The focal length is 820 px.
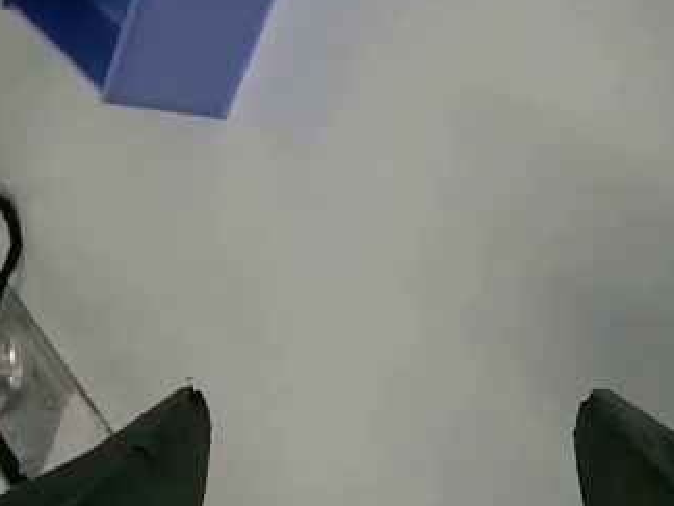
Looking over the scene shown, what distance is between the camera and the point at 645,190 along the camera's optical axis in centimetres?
29.5

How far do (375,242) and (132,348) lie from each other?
212 mm

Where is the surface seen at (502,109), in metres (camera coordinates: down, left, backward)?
(-0.060, -0.069, -0.338)

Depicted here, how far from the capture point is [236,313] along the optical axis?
1.490 ft

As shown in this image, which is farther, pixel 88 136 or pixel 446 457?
pixel 88 136

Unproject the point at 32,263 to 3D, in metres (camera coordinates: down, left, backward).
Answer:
(0.008, 0.218, -0.609)

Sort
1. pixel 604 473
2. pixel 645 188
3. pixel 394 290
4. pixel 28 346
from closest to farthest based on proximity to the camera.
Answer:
pixel 604 473 < pixel 645 188 < pixel 394 290 < pixel 28 346

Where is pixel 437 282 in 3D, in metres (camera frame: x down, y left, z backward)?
(0.013, -0.045, -0.361)

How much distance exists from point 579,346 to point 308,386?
15.3 cm

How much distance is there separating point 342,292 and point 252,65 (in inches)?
5.32

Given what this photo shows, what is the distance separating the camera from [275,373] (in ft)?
1.420

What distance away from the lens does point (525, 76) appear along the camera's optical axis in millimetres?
331

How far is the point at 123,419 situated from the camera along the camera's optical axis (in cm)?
53.3

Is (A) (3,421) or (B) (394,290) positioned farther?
(A) (3,421)

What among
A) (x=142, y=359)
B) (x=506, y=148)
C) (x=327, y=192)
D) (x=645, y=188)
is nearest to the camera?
(x=645, y=188)

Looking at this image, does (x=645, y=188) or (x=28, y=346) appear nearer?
(x=645, y=188)

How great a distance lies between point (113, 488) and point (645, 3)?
0.270 meters

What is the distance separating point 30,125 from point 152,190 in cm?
15.6

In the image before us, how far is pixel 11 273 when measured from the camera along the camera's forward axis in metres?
0.614

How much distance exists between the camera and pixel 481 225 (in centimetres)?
34.5

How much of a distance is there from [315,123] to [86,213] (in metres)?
0.216

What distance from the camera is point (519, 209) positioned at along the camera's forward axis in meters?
0.333

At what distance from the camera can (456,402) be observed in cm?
35.4
